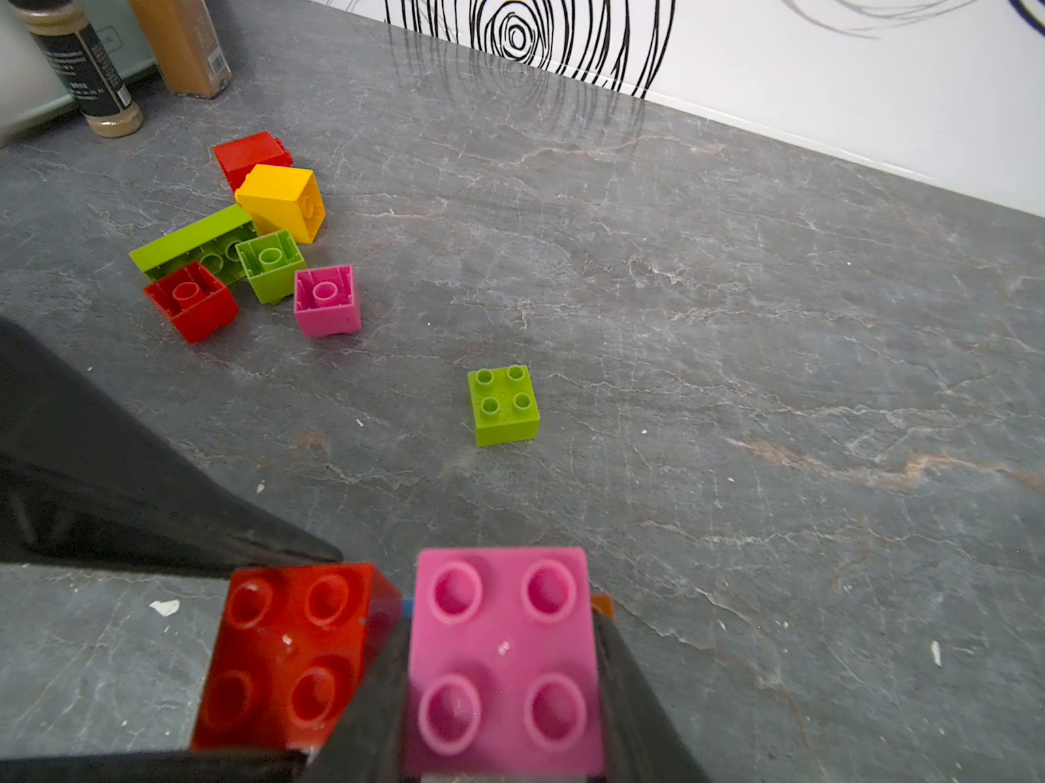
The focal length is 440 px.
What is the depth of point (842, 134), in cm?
38.7
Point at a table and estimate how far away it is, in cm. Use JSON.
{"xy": [836, 338], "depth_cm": 27.7}
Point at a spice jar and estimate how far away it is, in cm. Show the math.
Location: (97, 74)
Edge pixels: (57, 75), (103, 45)
Span in the image = √((103 − 57)² + (75 − 45)²) = 55 px
Real span ≈ 3.8 cm
Depth = focal length × real span / span in the image = 440 × 3.8 / 55 = 30.4 cm
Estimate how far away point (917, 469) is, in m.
0.231
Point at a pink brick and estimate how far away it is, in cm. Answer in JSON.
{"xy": [502, 668], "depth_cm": 7.3}
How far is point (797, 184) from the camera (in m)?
0.368
